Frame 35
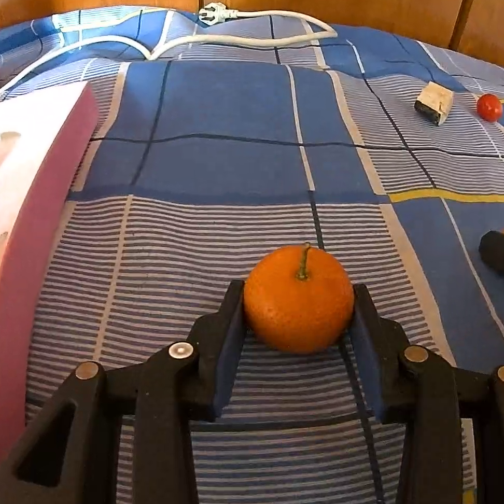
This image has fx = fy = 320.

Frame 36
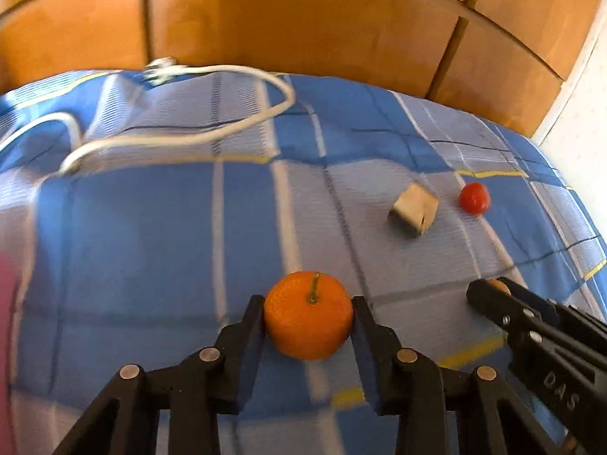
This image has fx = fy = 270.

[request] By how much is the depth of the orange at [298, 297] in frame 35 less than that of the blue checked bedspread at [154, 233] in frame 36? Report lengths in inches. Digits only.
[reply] 1.4
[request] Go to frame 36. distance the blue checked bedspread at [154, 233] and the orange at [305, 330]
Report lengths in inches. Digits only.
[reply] 3.7
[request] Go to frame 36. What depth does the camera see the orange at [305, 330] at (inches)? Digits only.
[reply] 3.7
